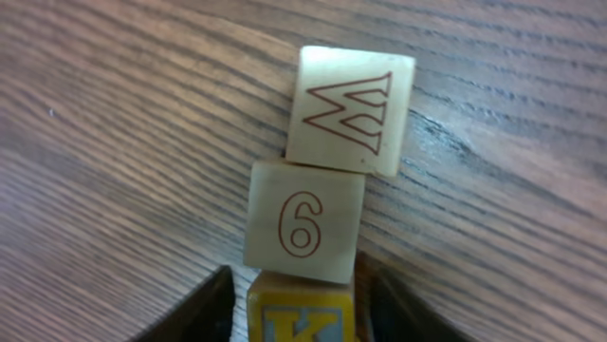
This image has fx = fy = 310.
In camera coordinates, the point at 119,100 has a depth of 12.1 cm.
The direct distance between the point at 284,319 and the point at 492,30 works out to 10.9 cm.
The distance between the camera and the point at 284,319 comes out to 8.1 cm.
From the viewpoint of this photo, the point at 335,199 is 7.9 cm away.
